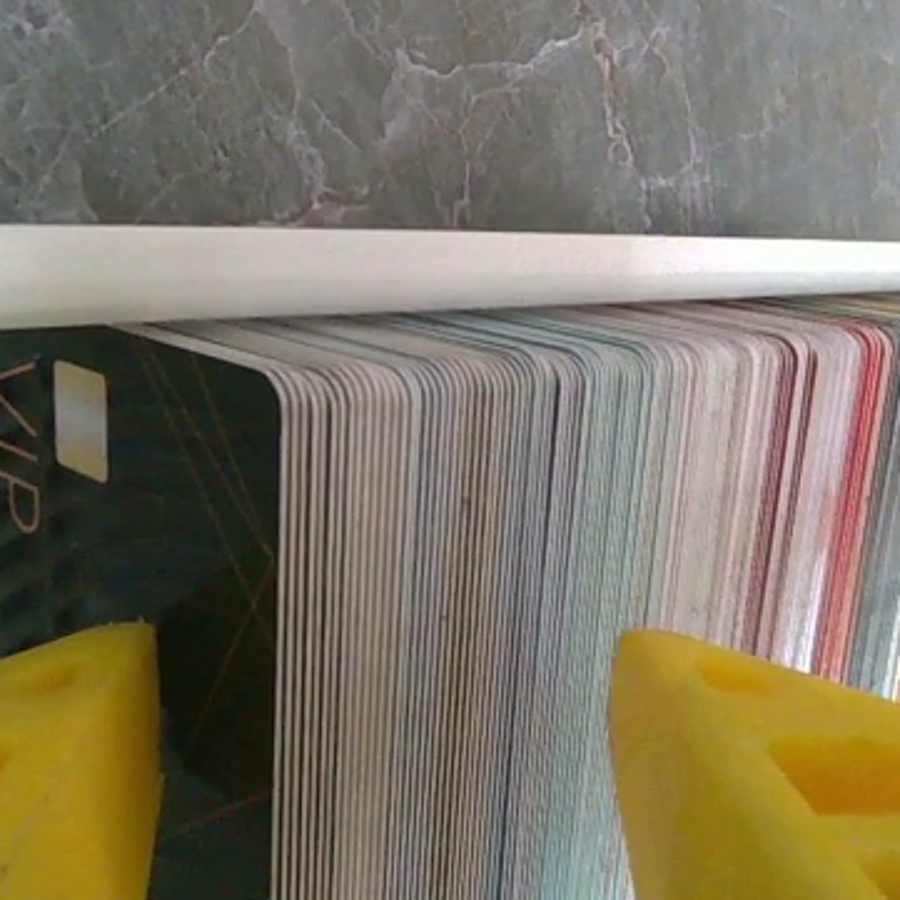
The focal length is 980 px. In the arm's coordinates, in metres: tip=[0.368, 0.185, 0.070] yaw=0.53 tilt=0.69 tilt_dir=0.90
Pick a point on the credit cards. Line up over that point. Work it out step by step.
Credit cards: pixel (631, 517)
Spot straight below the gripper: (395, 675)
Offset right in the picture ≈ 0.030 m
Offset up in the picture ≈ 0.009 m
Picture right, in the arm's axes = (cos(yaw), sin(yaw)) = (cos(0.53), sin(0.53)) = (0.863, 0.506)
Picture up, in the arm's axes = (-sin(yaw), cos(yaw)) = (-0.506, 0.863)
Move = offset right · picture right + offset up · picture up = 0.030 · (0.863, 0.506) + 0.009 · (-0.506, 0.863) = (0.021, 0.023) m
New position = tip + move = (0.368, 0.185) + (0.021, 0.023) = (0.389, 0.208) m
Distance to move = √(0.021² + 0.023²) = 0.031 m
Lined up before moving (within 0.02 m)? 0.031 ≥ 0.02, so no
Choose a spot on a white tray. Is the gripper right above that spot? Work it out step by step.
White tray: pixel (335, 263)
Spot straight below the gripper: (395, 675)
Offset right in the picture ≈ 0.003 m
Offset up in the picture ≈ 0.038 m
Picture right, in the arm's axes = (cos(yaw), sin(yaw)) = (cos(0.53), sin(0.53)) = (0.863, 0.506)
Picture up, in the arm's axes = (-sin(yaw), cos(yaw)) = (-0.506, 0.863)
Move = offset right · picture right + offset up · picture up = 0.003 · (0.863, 0.506) + 0.038 · (-0.506, 0.863) = (-0.017, 0.034) m
New position = tip + move = (0.368, 0.185) + (-0.017, 0.034) = (0.351, 0.219) m
Distance to move = √((-0.017)² + 0.034²) = 0.038 m
Lined up (within 0.02 m)? 0.038 ≥ 0.02, so no
